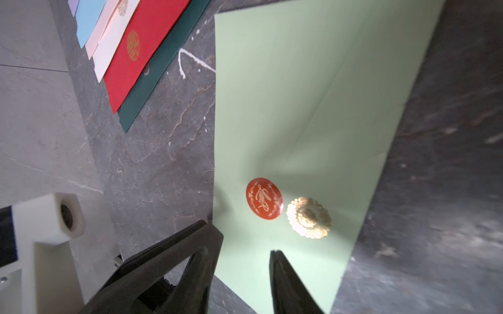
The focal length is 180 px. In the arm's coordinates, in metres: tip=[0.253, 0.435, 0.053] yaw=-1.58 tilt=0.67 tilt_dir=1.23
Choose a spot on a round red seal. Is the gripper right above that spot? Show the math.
Round red seal: at (264, 198)
Going straight down, the gripper lands at: (276, 222)
Gap right in the image ~ -0.011 m
Gap up in the image ~ 0.014 m
Image right, in the arm's axes = (cos(yaw), sin(yaw)) = (cos(-1.58), sin(-1.58)) = (-0.009, -1.000)
Image up, in the arm's axes = (-sin(yaw), cos(yaw)) = (1.000, -0.009)
Move = gap right * image right + gap up * image up = -0.011 * (-0.009, -1.000) + 0.014 * (1.000, -0.009) = (0.014, 0.011) m
Goal = tip + move = (0.253, 0.435) + (0.014, 0.011) = (0.267, 0.446) m
Length of the move = sqrt(0.014**2 + 0.011**2) = 0.018 m
Lined up (within 0.02 m)? 0.018 < 0.02, so yes
